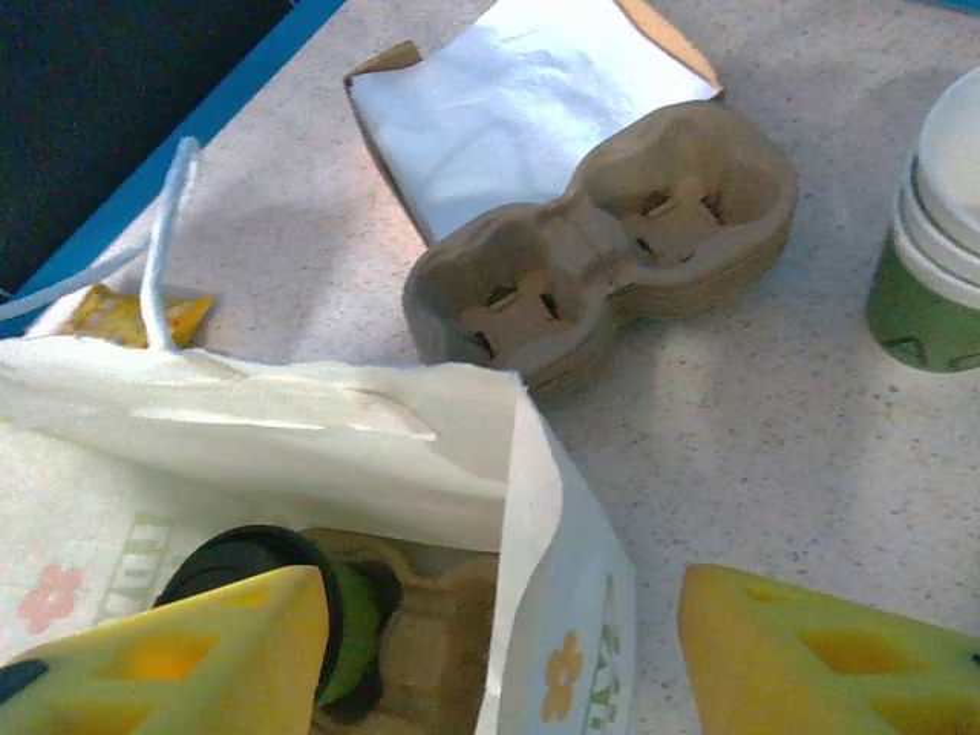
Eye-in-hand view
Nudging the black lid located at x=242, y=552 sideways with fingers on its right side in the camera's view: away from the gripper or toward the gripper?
away from the gripper
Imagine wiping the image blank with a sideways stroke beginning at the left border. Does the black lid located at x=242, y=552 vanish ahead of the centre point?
yes
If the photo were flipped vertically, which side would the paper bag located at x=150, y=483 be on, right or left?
left
